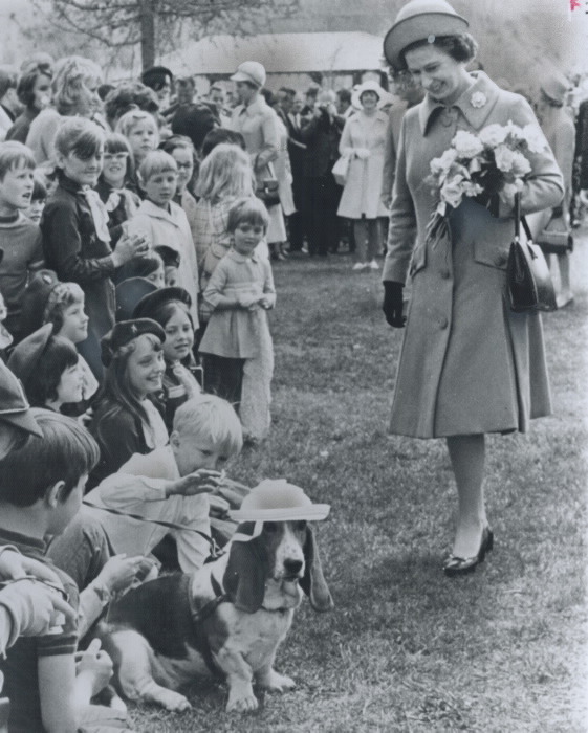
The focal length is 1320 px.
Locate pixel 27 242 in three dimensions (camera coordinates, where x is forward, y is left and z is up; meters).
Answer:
(4.34, 0.87, 0.41)

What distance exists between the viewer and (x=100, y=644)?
133 inches

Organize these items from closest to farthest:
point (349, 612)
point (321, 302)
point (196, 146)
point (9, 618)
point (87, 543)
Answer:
point (9, 618) → point (87, 543) → point (349, 612) → point (196, 146) → point (321, 302)

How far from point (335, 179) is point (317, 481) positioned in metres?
8.41

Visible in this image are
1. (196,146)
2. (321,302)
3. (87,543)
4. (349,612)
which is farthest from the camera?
(321,302)

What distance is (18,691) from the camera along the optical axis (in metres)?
2.69

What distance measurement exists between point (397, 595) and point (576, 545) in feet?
3.14

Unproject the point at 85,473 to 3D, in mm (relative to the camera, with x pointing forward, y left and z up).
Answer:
(2879, 454, -234)

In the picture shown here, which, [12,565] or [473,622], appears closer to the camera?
[12,565]

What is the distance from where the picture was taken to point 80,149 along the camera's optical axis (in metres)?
4.45

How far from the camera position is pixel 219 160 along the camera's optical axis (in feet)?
19.9

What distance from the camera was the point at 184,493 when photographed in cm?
388

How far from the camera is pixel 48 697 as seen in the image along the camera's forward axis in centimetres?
268

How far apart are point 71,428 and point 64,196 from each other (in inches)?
69.6

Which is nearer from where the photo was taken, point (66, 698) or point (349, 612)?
point (66, 698)

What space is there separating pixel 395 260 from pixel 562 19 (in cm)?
117

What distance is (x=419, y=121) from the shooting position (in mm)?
4680

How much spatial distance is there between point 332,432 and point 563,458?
1.14 meters

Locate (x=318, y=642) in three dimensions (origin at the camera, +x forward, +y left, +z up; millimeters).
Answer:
(4016, -73, -838)

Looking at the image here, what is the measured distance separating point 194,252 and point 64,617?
10.9ft

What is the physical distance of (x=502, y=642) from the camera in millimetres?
4117

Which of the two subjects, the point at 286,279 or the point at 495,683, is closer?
the point at 495,683

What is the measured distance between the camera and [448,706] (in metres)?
3.66
